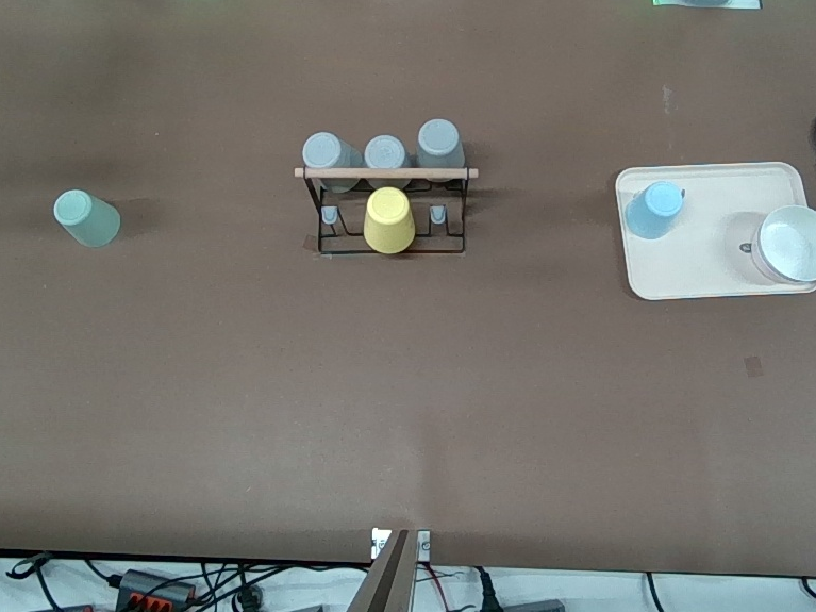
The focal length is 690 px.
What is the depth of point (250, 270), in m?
1.10
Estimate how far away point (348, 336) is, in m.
1.06
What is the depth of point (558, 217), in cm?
112.5
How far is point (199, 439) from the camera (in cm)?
101.2
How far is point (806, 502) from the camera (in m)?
0.98
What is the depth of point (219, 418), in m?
1.02
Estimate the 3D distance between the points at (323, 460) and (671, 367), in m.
0.54
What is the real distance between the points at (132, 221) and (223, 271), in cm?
17.6
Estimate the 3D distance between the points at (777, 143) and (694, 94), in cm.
15.8
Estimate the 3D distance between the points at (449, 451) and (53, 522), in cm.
56.8
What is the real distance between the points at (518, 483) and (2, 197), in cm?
93.7
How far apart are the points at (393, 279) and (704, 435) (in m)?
0.52
